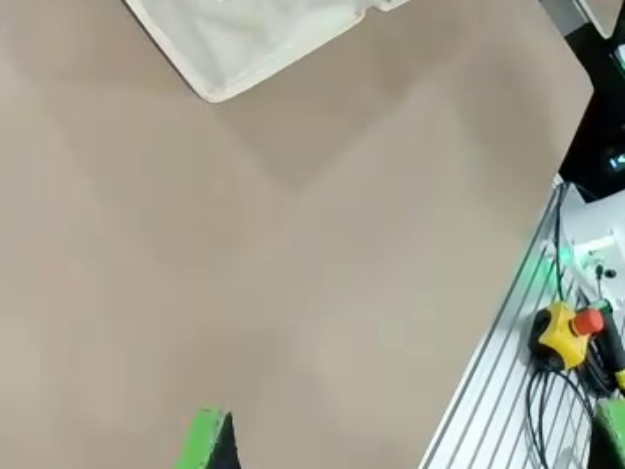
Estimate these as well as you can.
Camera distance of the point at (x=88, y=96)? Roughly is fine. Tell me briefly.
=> Depth: 417 mm.
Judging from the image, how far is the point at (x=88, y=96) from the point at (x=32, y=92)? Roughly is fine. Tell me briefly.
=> Estimated: 42 mm.
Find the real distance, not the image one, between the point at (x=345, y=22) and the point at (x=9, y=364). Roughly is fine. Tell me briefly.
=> About 463 mm.
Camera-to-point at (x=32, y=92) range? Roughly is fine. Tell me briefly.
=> Close to 389 mm.
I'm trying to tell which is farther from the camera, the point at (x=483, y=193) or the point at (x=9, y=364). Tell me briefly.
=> Looks like the point at (x=483, y=193).
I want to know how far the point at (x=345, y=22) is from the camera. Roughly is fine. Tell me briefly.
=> I'd estimate 626 mm.
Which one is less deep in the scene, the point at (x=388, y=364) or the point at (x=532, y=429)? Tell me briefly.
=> The point at (x=388, y=364) is nearer the lens.
